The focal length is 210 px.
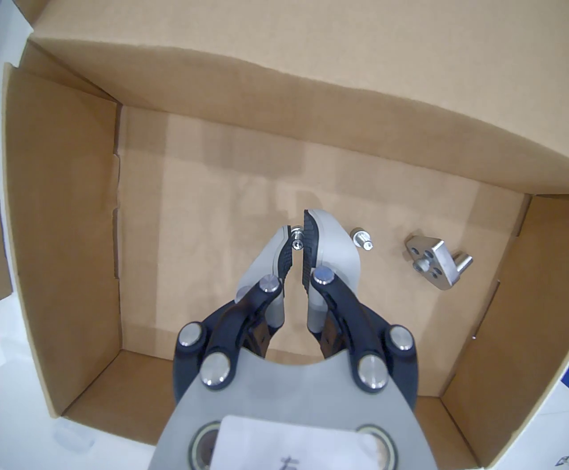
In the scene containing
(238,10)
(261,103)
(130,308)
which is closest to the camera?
(238,10)

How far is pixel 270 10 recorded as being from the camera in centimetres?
7.6

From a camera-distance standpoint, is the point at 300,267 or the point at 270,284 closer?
the point at 270,284

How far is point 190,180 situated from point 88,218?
67 millimetres

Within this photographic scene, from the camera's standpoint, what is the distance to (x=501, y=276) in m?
0.169

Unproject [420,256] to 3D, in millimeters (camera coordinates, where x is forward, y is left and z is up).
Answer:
(150, -90, -22)

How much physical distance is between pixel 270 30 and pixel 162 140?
10.2cm

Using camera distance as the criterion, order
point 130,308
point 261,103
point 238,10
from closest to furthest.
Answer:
point 238,10
point 261,103
point 130,308

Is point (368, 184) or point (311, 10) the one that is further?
point (368, 184)

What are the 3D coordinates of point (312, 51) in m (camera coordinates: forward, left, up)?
(0.078, -0.007, 0.065)

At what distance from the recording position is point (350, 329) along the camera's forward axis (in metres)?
0.069

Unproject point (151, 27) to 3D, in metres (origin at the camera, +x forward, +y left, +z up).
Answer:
(0.073, 0.054, 0.075)

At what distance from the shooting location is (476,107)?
0.273ft

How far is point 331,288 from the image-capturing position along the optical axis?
85 mm

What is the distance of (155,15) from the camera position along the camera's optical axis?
0.239ft

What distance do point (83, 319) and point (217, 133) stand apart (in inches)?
6.03

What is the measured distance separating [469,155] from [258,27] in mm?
125

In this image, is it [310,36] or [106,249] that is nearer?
[310,36]

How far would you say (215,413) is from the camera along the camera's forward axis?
0.050 m

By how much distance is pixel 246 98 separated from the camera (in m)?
0.102

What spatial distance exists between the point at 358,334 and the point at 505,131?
103mm

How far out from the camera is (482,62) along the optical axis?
83 mm

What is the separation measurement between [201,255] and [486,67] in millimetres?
188
